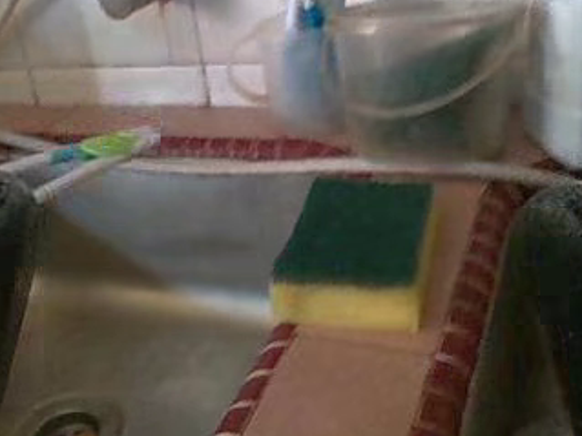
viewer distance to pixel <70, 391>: 58 cm
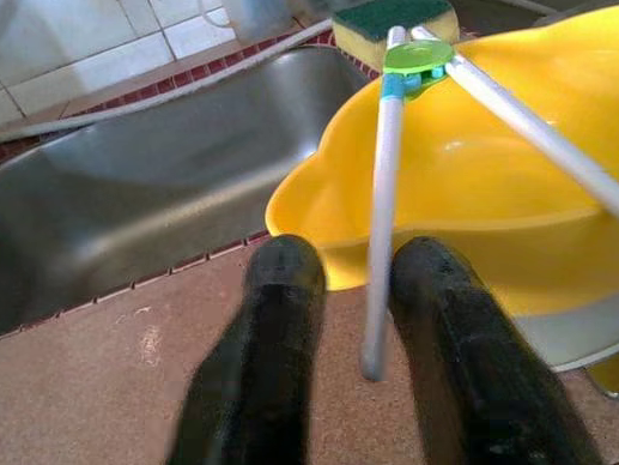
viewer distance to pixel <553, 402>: 6 cm
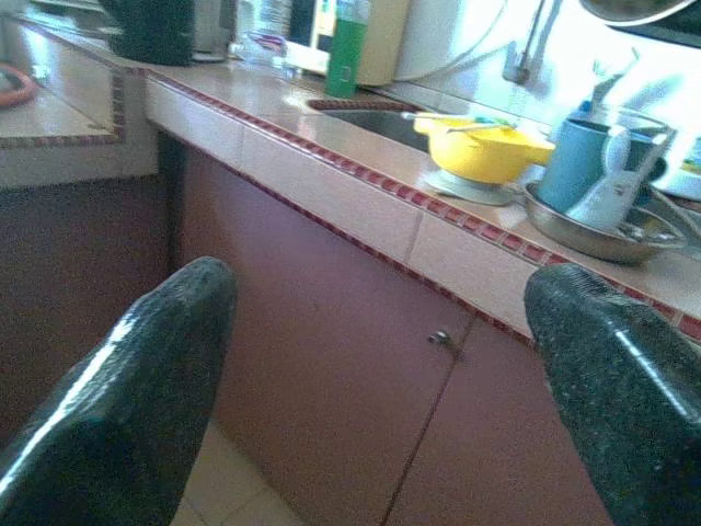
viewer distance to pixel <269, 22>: 105 cm
